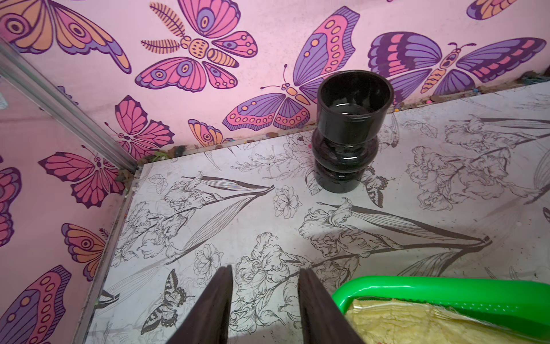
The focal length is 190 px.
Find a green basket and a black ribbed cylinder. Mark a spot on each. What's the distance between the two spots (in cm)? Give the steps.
Green basket: pixel (449, 293), depth ≈ 19.3 cm
Black ribbed cylinder: pixel (356, 93), depth ≈ 28.2 cm
Offset in the image plane ≈ 22.5 cm
Depth offset = 28.2 - 19.3 = 8.9 cm
Distance = √(offset in the image plane² + depth offset²) = √(22.5² + 8.9²) = 24.2 cm
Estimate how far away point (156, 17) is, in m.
0.317
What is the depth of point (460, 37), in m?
0.366
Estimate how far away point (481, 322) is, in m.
0.195
